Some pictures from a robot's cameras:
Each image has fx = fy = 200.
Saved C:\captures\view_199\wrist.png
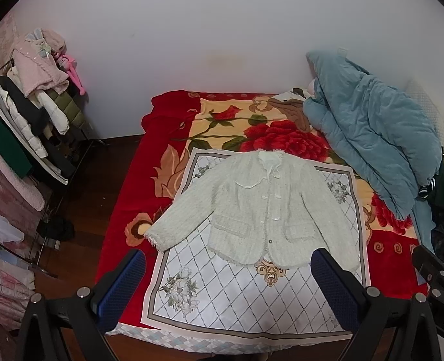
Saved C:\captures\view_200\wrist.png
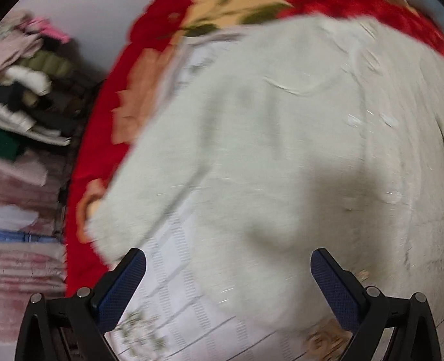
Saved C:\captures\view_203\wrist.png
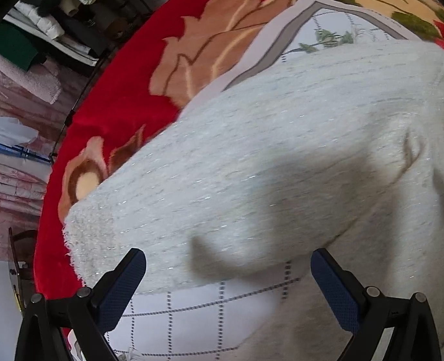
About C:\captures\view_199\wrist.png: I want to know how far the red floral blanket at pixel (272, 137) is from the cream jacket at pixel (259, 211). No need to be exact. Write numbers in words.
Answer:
Forty-five centimetres.
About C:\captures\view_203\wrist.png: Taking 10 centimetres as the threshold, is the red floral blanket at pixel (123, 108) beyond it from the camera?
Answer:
Yes.
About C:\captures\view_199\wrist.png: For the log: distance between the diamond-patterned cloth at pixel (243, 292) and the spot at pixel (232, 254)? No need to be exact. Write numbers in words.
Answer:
Fourteen centimetres.
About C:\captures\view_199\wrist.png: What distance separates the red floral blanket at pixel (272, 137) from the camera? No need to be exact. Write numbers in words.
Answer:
One hundred one centimetres.
